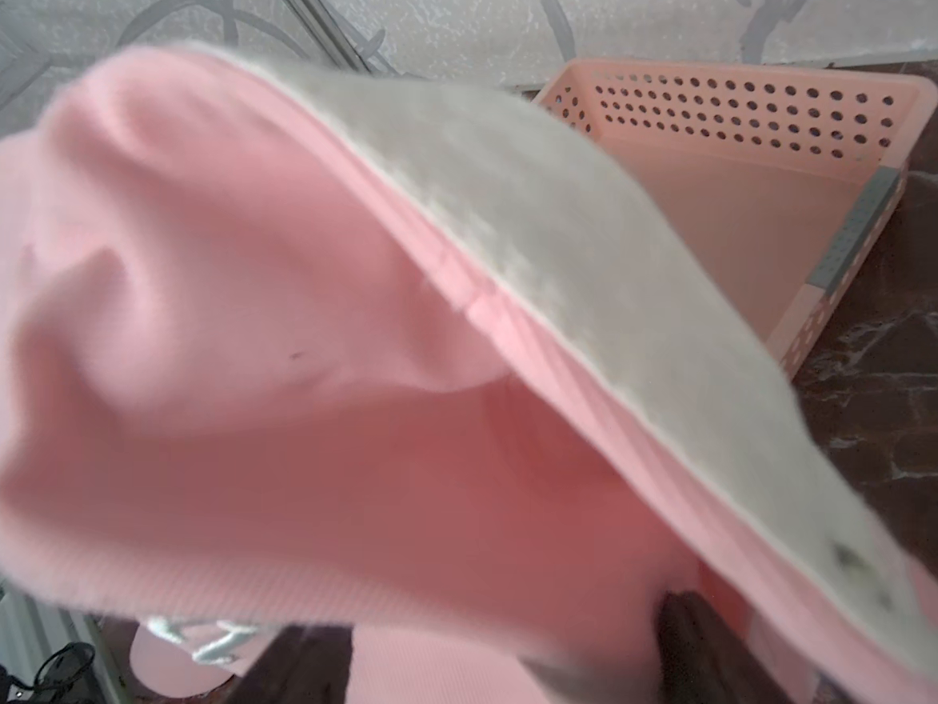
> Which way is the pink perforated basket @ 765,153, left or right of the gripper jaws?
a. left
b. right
b
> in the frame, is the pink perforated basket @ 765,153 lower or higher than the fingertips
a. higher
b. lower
a
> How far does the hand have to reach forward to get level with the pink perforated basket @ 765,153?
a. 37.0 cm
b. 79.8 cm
a
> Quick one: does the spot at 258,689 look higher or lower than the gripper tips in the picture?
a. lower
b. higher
a
